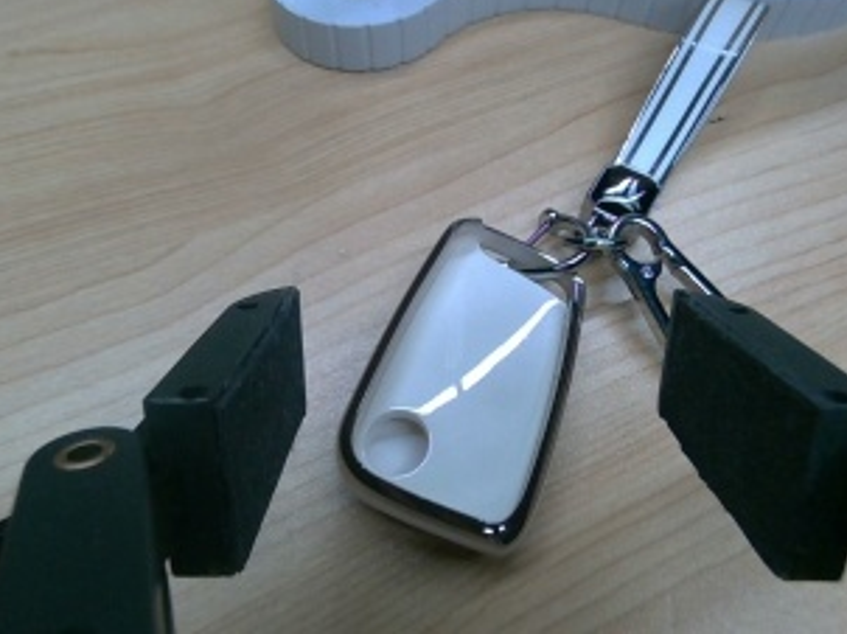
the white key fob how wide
4.1 centimetres

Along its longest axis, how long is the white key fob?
6.7 centimetres

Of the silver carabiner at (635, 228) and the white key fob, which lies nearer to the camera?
the white key fob

